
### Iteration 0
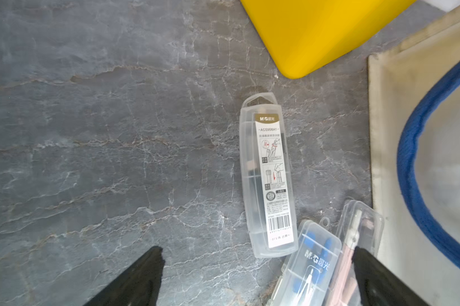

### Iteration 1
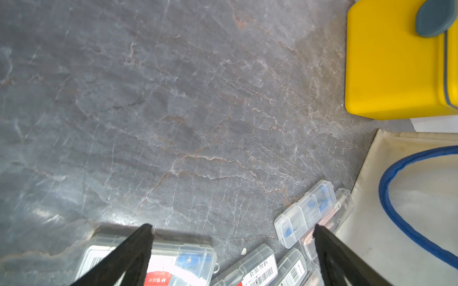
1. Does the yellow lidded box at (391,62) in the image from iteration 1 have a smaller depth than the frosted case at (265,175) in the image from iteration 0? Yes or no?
no
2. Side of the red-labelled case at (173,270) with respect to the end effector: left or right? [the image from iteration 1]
left
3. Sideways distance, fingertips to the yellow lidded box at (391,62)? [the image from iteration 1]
right by 0.245 m
